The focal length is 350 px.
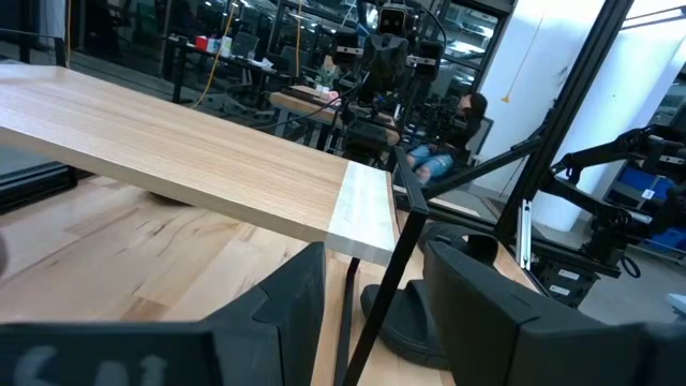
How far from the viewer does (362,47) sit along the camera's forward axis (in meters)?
0.611

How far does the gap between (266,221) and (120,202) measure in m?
0.330

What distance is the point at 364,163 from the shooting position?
2.487 feet

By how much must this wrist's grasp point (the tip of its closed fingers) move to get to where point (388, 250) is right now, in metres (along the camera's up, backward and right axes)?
(-0.015, -0.109, 0.017)

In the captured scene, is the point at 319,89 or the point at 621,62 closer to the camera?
the point at 319,89

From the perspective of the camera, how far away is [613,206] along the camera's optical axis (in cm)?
77.7

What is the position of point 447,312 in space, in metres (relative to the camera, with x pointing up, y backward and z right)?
(-0.029, -0.087, 0.026)

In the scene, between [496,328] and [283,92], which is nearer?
[496,328]

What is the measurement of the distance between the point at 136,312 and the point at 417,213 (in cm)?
25.7

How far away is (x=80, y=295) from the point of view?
294mm

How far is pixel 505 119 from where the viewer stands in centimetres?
465.0

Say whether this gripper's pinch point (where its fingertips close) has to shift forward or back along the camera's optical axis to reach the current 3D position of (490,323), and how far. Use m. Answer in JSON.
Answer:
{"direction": "back", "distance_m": 0.043}

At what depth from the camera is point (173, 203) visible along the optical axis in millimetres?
487

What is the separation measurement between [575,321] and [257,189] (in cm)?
21.1

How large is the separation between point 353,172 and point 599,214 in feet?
2.410

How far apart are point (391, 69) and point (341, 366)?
1.477 ft

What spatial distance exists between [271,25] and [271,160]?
468.6cm

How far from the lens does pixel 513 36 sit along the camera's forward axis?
4.483m

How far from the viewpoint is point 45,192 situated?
40.6 centimetres

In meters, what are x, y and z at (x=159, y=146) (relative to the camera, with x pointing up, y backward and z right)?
(0.037, -0.257, -0.138)

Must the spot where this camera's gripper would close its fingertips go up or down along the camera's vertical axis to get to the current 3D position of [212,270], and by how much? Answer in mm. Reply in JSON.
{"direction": "down", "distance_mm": 63}

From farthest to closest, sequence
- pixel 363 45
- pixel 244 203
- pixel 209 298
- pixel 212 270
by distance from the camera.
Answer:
pixel 363 45 > pixel 212 270 > pixel 209 298 > pixel 244 203

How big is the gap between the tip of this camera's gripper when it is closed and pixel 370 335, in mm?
147

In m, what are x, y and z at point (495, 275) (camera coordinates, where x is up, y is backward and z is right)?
(-0.018, -0.079, 0.034)

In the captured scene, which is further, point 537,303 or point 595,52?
point 595,52

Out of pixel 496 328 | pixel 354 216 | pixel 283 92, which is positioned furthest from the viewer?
pixel 283 92

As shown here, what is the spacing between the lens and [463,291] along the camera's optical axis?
0.078m
